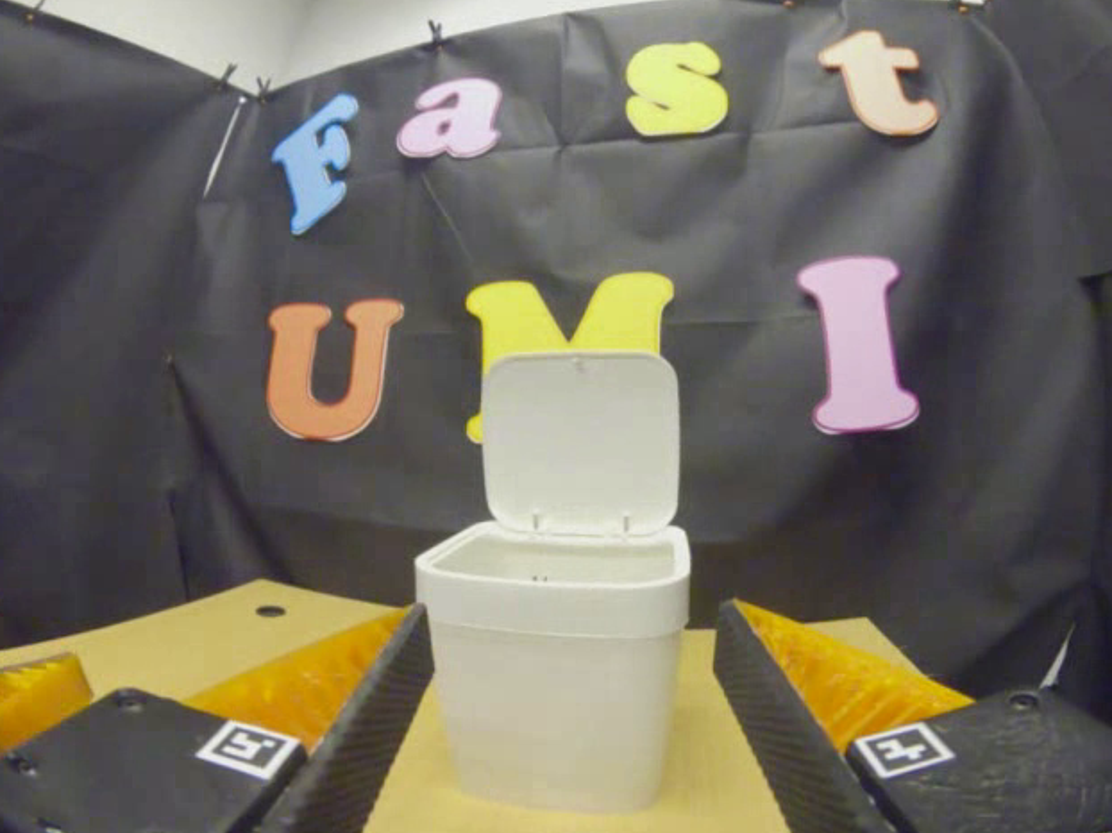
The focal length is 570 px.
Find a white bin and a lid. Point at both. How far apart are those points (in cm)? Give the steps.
White bin: at (564, 538), depth ≈ 55.0 cm
Lid: at (580, 404), depth ≈ 55.8 cm
Gap in the image plane ≈ 15.5 cm
Depth gap = 55.8 − 55.0 = 0.8 cm
Total distance = √(gap in the image plane² + depth gap²) = √(15.5² + 0.8²) = 15.5 cm
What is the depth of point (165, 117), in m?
1.040
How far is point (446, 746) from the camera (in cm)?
49.4
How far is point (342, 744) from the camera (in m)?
0.076
